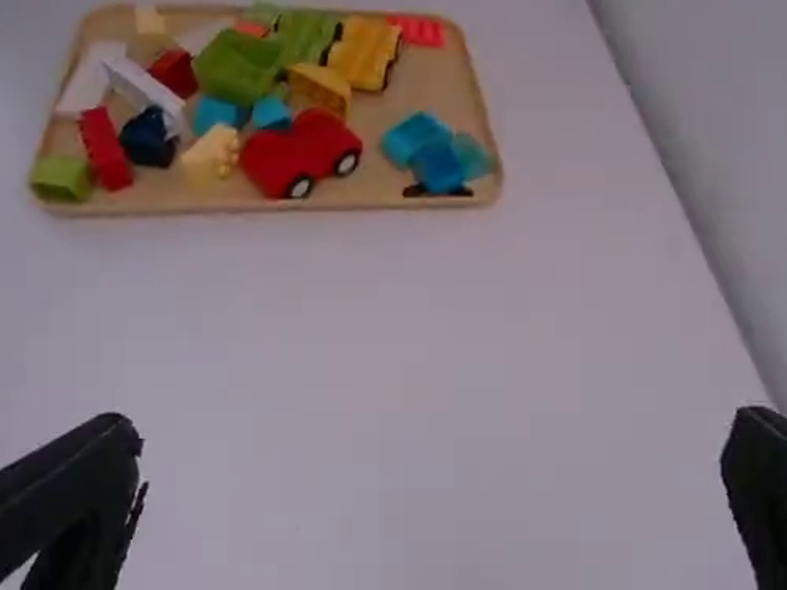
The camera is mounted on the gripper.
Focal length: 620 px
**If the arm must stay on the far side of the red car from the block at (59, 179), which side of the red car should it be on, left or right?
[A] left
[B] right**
[B] right

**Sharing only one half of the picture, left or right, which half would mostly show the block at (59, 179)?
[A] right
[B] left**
[B] left

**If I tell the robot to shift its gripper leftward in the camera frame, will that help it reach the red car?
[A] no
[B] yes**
[B] yes

